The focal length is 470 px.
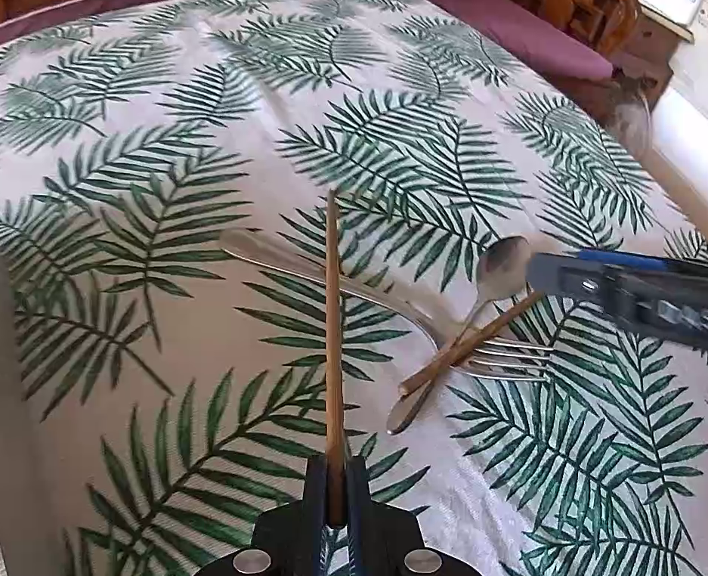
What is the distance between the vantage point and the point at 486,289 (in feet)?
0.83

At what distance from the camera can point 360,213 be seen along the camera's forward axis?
27.0 cm

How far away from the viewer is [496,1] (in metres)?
1.11

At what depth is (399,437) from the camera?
7.45 inches

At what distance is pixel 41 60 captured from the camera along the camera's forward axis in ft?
1.18

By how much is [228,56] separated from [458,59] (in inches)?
9.75

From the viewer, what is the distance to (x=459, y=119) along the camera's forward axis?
370 mm

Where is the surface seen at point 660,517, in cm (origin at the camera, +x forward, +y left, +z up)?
(18.3, -16.3, -11.2)

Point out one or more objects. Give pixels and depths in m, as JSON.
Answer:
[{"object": "tabletop", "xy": [156, 90], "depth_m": 0.329}]

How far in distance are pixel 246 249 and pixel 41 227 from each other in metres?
0.12

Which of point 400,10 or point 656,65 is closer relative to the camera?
point 400,10

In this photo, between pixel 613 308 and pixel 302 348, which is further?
pixel 302 348

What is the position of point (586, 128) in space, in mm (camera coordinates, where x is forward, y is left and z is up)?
(432, -246, 177)

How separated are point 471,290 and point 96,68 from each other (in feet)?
1.25

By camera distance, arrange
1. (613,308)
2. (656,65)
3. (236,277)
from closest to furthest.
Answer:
1. (613,308)
2. (236,277)
3. (656,65)

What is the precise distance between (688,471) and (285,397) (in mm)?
232

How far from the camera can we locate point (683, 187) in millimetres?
1419

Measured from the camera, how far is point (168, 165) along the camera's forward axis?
0.892ft
